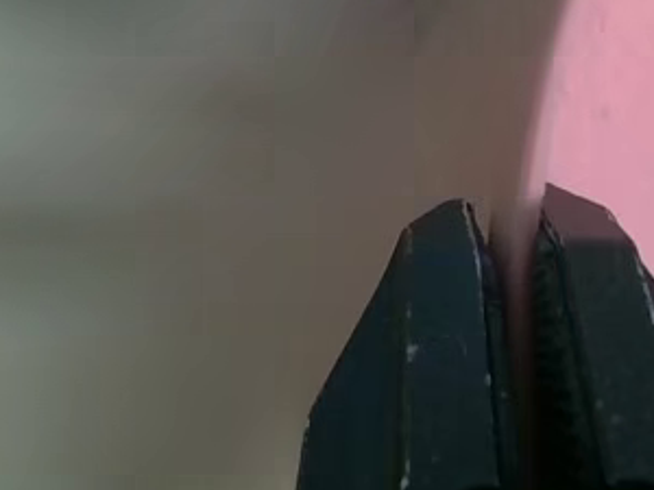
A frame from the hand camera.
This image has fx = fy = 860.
- What distance is the surface at column 426, row 275 from the camera at in inches? Round it. Digits only.
= 3
- Estimate depth: the surface at column 591, row 273. Give it in inches. Round it. Digits only.
= 3
- Measure how far the surface at column 395, row 373 and the surface at column 565, row 218 are from each other. Give it in inches. Round it. Digits only.
= 1
- Work out how far the surface at column 513, row 194 is from the camera's viewpoint. Give it in inches. Round it. Digits only.
= 3
- Along the viewing direction, how far away is the surface at column 395, row 373 in inches? Round it. Digits only.
= 3
- How far does the camera sit from the surface at column 565, row 218 in inches? Round it. Digits only.
= 3
